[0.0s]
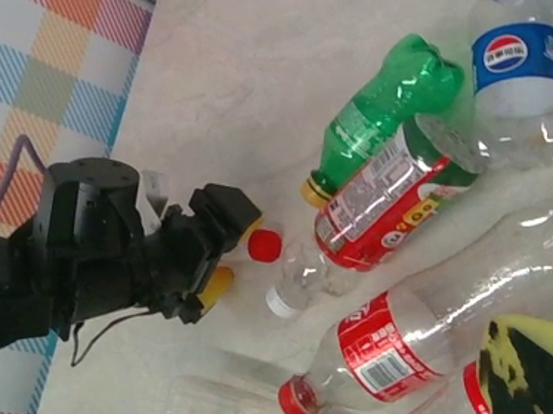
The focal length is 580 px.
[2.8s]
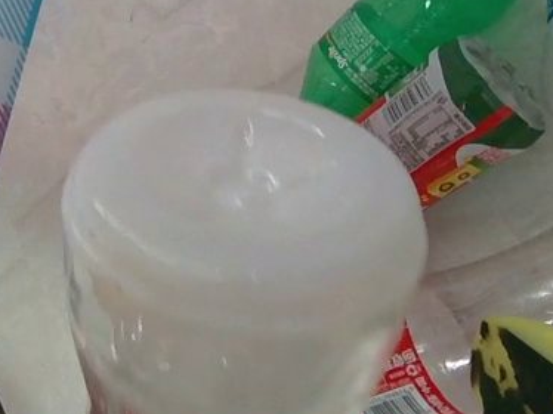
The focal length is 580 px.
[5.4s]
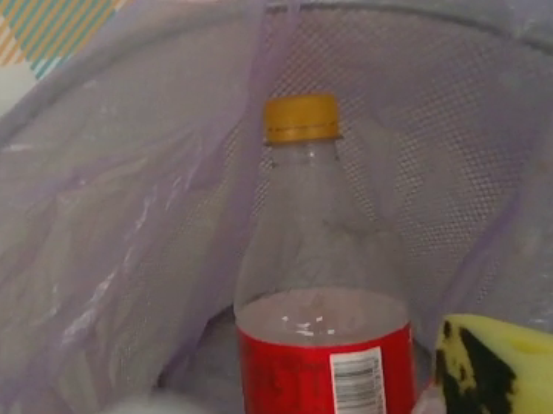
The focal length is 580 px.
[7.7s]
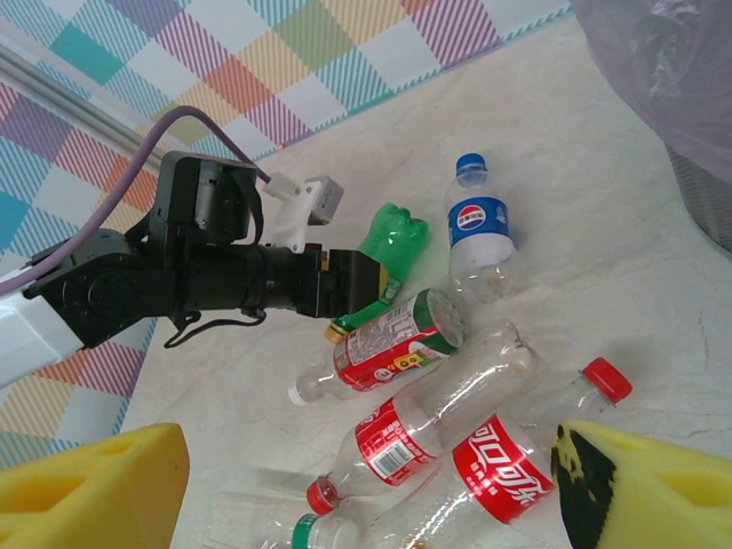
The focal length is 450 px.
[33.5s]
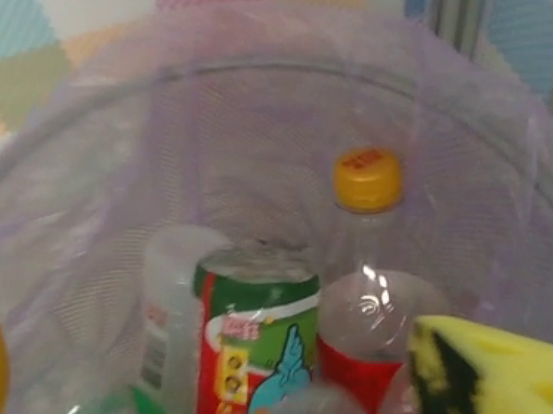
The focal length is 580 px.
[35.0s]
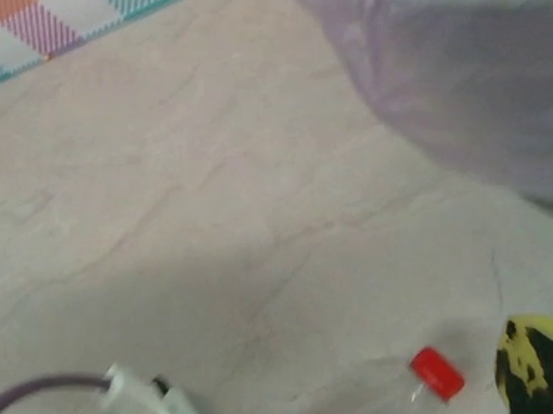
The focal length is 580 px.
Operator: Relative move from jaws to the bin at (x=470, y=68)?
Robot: 0.081 m right, 0.012 m up and 0.097 m forward
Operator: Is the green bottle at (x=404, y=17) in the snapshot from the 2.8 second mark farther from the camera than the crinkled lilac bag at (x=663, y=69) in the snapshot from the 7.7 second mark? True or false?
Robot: true
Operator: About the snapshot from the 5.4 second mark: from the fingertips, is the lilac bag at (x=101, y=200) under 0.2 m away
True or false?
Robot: true
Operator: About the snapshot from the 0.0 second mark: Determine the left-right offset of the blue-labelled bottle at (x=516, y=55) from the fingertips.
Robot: 0.201 m right
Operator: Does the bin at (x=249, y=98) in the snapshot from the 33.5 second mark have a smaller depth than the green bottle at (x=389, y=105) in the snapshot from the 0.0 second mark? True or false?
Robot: true
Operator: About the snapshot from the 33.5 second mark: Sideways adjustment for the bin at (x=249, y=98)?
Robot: 0.022 m right
